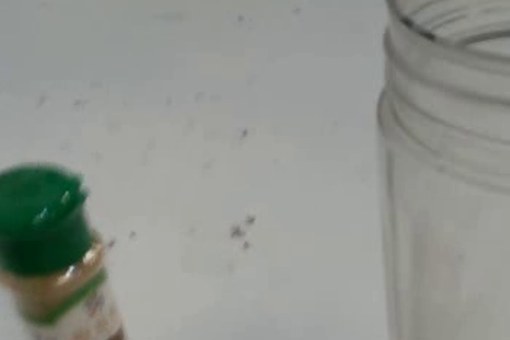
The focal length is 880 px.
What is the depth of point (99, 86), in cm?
56.1
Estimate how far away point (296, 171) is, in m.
0.479
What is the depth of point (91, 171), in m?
0.489
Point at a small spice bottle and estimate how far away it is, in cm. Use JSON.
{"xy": [48, 254], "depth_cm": 29.8}
